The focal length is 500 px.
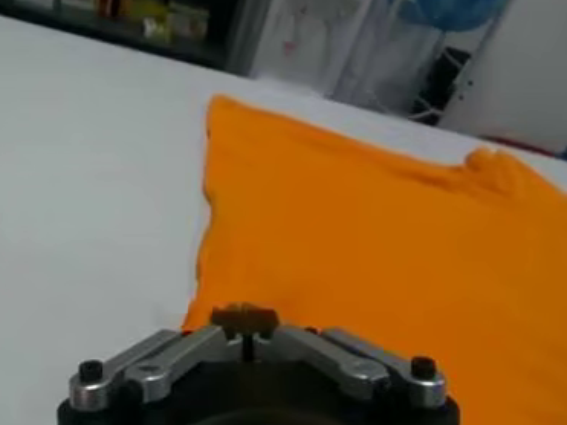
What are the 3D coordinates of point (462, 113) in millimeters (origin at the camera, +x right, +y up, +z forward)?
(759, 427, 2268)

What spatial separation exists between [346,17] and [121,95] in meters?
1.215

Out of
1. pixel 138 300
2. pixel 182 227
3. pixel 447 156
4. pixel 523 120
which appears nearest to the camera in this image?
pixel 138 300

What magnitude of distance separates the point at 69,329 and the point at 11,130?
210mm

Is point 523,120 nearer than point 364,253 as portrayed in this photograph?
No

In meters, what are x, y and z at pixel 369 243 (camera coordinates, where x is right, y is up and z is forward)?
(0.070, -0.026, 0.436)

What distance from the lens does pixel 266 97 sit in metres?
0.618

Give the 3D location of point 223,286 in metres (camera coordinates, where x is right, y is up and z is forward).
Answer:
(-0.040, -0.049, 0.332)

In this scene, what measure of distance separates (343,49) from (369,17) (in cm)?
29.4

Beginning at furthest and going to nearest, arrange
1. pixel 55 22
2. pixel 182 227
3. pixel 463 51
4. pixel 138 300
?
pixel 463 51, pixel 55 22, pixel 182 227, pixel 138 300

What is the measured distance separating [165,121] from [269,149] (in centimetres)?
10.8

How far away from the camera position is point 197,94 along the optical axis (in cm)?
56.4

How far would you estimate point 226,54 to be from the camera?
5.736 ft

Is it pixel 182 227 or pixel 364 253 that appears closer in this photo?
pixel 182 227

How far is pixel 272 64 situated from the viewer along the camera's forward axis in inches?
64.03

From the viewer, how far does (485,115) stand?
228.8cm

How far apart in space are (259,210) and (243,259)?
0.066 metres

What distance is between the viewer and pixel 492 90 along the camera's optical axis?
2222 mm

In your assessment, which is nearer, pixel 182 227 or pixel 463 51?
pixel 182 227

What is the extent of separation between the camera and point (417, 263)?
438 millimetres

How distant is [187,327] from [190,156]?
201 mm

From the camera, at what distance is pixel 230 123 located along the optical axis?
1.722ft

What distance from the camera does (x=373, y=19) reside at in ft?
6.080
